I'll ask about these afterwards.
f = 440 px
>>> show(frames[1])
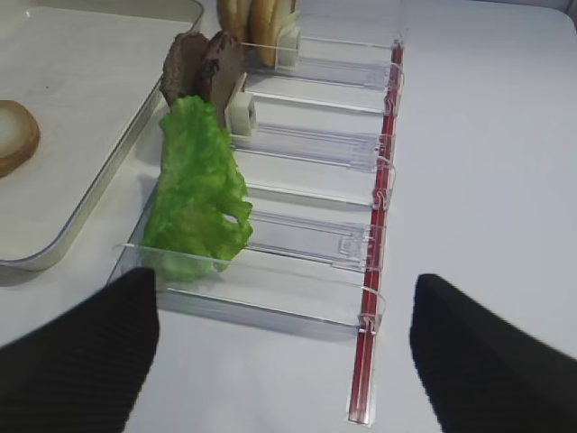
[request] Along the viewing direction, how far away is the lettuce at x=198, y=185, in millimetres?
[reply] 279
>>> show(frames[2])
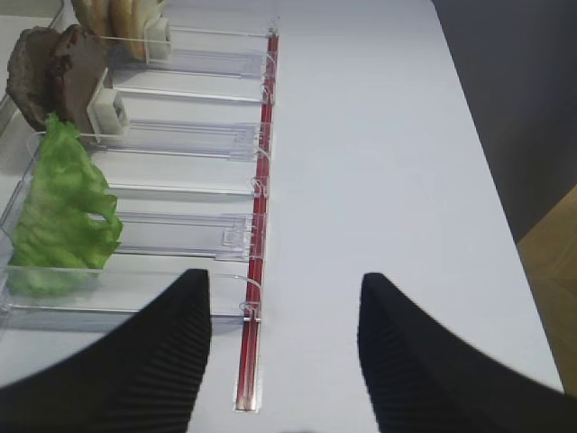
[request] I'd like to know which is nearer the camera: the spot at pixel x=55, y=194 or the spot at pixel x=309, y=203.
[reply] spot at pixel x=55, y=194
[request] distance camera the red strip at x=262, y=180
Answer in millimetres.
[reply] 372
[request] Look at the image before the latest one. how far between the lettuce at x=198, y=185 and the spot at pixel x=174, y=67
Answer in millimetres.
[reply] 116
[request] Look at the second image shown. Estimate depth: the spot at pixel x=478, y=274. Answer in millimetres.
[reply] 330
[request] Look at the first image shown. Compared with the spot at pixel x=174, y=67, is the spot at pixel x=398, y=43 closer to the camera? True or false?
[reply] false
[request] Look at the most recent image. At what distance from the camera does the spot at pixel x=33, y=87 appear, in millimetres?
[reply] 318
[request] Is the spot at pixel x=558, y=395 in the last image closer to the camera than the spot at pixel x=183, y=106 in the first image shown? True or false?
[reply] true
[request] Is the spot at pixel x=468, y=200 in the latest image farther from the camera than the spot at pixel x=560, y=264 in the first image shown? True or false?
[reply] true
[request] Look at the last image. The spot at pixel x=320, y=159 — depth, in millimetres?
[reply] 392
